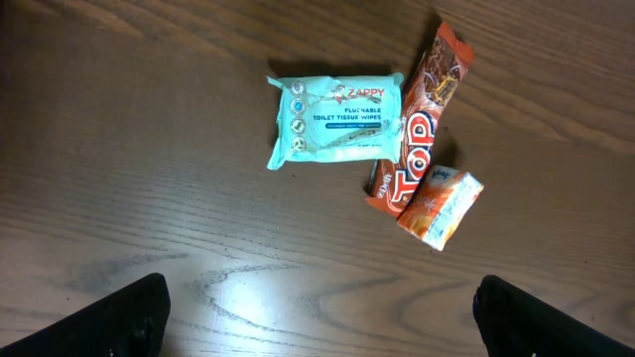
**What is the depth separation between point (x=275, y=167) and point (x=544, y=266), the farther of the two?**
About 114 mm

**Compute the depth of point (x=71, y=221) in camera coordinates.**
About 272 mm

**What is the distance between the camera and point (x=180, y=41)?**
About 266 mm

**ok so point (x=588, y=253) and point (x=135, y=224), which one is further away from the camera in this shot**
Point (x=588, y=253)

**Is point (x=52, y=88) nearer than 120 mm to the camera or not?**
Nope

